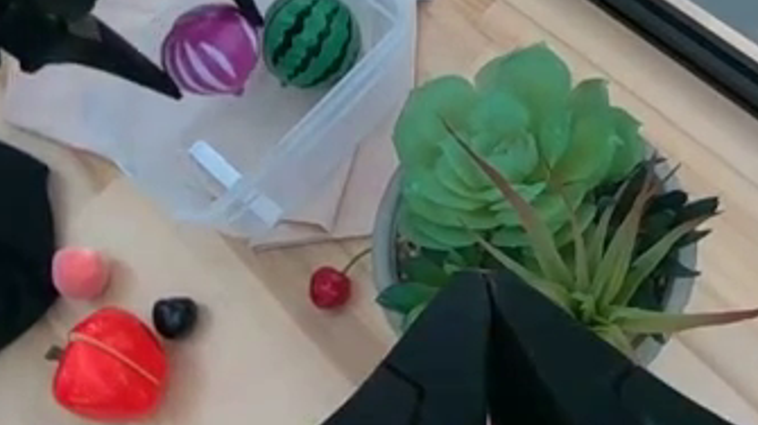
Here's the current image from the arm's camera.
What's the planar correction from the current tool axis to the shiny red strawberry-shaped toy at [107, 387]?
17.5 cm left and 17.9 cm down
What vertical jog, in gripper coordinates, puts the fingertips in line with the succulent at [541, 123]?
2.4 cm down
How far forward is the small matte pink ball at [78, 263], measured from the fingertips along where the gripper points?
Approximately 28.9 cm
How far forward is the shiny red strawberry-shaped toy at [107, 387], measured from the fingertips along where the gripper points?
Approximately 22.2 cm
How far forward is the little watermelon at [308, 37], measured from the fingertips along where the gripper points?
Approximately 33.6 cm
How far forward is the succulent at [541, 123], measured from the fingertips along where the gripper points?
Approximately 17.7 cm
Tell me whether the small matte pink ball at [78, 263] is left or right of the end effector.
Left
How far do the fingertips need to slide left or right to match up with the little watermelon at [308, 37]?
7.9 cm left
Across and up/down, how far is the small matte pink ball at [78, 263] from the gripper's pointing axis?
21.4 cm left and 14.2 cm down
